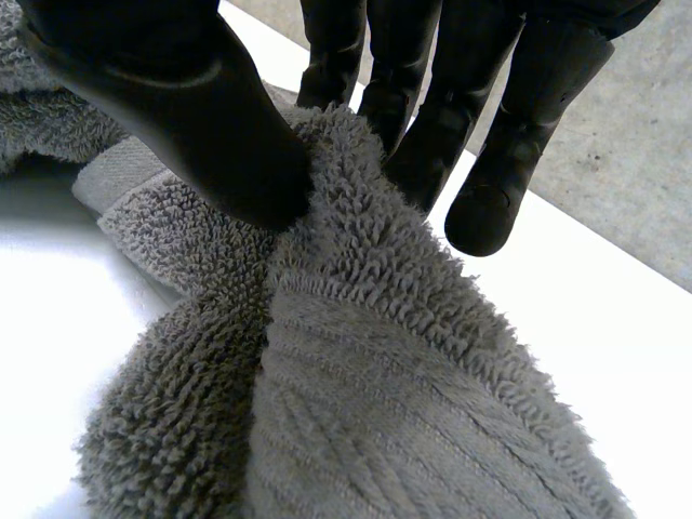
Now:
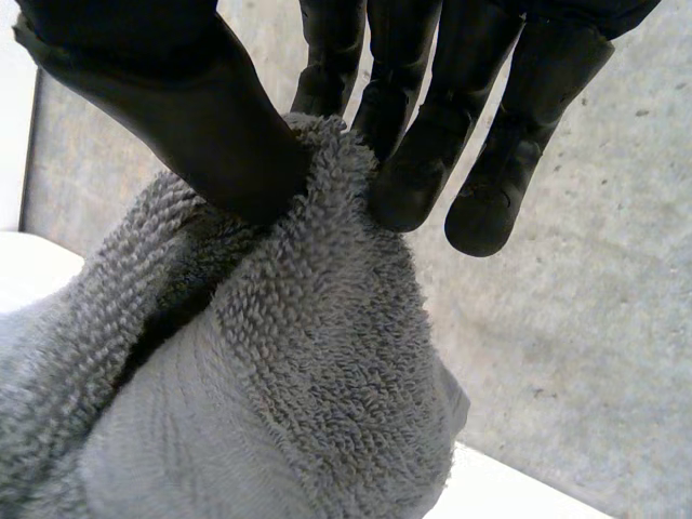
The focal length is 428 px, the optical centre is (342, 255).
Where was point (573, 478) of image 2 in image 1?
out of view
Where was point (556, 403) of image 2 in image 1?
out of view
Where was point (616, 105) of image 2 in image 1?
out of view
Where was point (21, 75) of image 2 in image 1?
out of view
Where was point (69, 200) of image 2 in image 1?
out of view
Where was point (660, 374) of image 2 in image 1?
out of view
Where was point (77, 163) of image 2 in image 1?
out of view
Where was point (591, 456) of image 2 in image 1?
out of view
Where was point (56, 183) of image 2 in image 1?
out of view
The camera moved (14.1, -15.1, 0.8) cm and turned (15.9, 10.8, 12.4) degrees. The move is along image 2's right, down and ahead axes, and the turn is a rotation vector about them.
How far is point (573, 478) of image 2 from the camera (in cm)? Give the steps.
Match in image 1: out of view, so can't triangulate
Estimated depth ≈ 51.6 cm
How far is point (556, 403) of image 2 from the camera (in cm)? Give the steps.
Match in image 1: out of view, so can't triangulate
Estimated depth ≈ 51.5 cm
